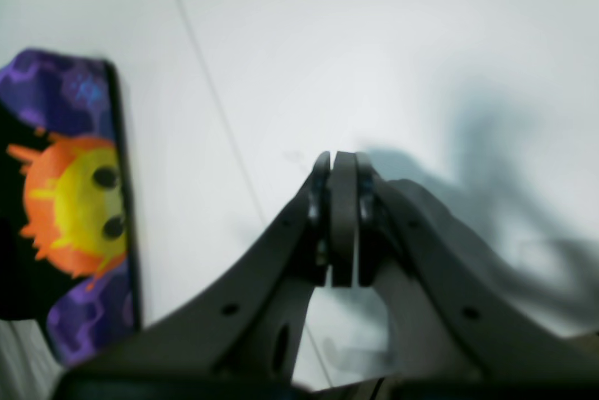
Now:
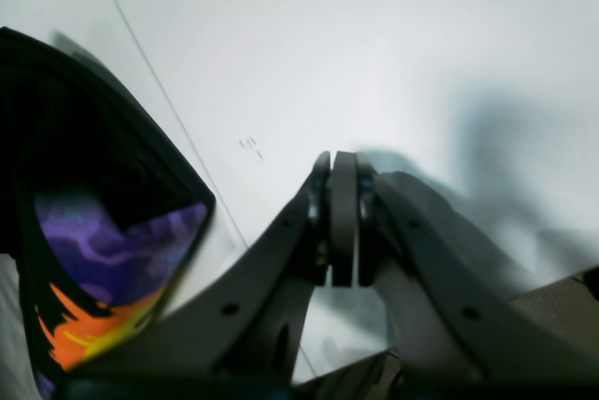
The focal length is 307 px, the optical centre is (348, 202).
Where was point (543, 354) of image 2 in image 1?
on the gripper
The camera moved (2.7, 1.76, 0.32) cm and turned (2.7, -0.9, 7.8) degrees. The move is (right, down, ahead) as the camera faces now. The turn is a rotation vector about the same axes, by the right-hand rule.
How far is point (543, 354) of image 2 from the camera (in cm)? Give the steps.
In image 1: it moves with the camera, so can't triangulate
Estimated depth ≈ 4.8 cm
